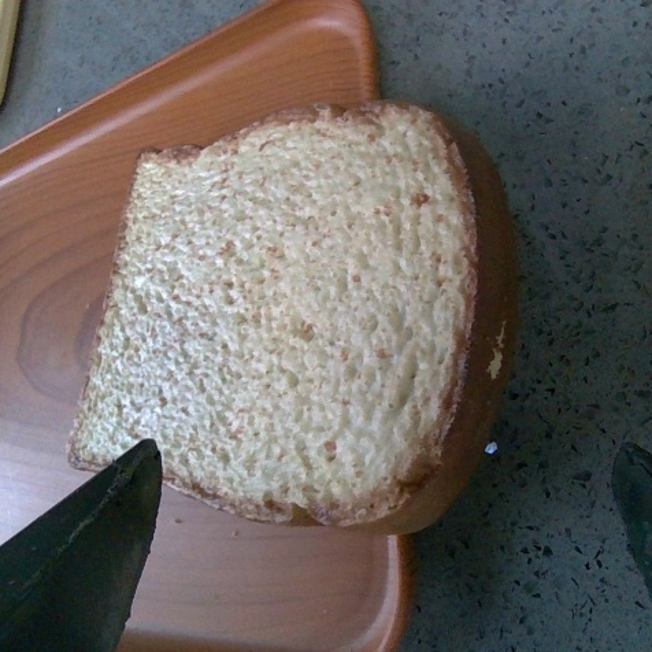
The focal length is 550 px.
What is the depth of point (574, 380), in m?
0.132
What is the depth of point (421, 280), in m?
0.113
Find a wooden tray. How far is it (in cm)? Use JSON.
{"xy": [8, 245], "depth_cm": 27.2}
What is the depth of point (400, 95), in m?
0.174
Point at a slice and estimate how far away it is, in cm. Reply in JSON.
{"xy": [304, 336], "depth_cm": 13.0}
